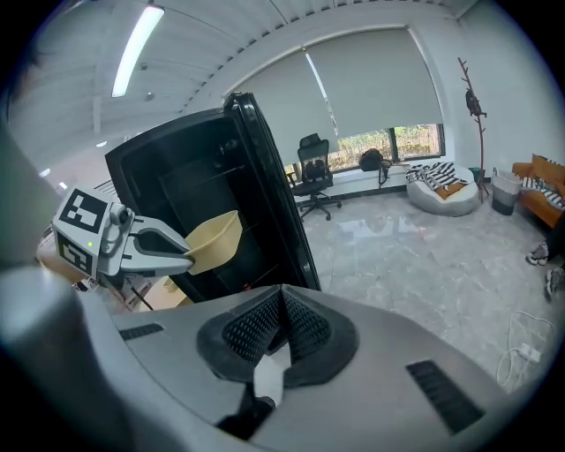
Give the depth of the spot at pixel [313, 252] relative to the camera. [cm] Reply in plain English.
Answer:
Around 121 centimeters.
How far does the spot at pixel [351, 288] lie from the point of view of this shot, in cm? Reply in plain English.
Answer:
Somewhere near 77 centimeters.
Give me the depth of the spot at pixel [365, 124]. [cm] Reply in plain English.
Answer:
About 147 centimeters from the camera.
